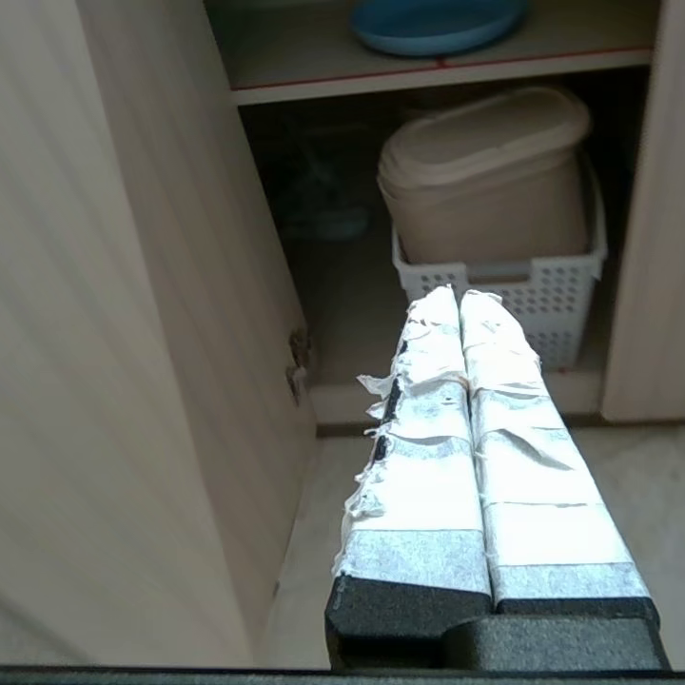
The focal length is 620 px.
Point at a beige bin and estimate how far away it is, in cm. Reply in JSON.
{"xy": [479, 163], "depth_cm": 67.4}
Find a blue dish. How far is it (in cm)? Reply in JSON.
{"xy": [454, 34], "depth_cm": 62.0}
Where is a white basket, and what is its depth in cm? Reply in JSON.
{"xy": [542, 286], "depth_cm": 75.5}
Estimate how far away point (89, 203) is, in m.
0.41
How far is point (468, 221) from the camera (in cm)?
71.7
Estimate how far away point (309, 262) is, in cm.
110.9
